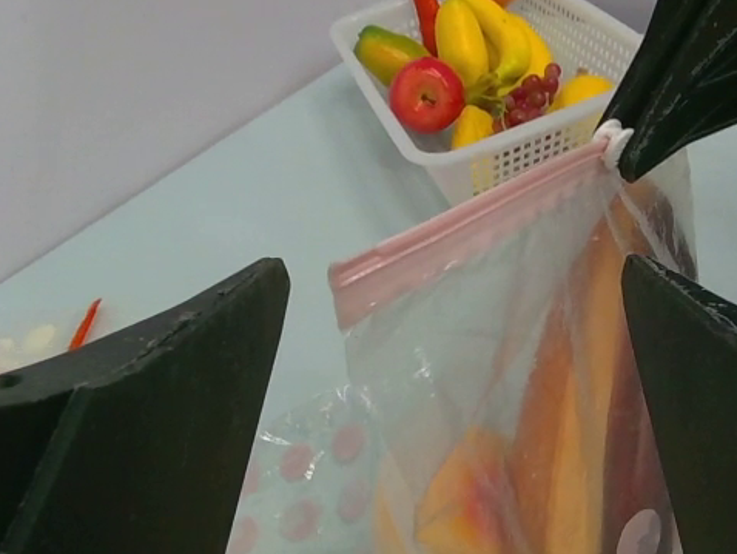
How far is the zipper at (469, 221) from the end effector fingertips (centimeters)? about 3 cm
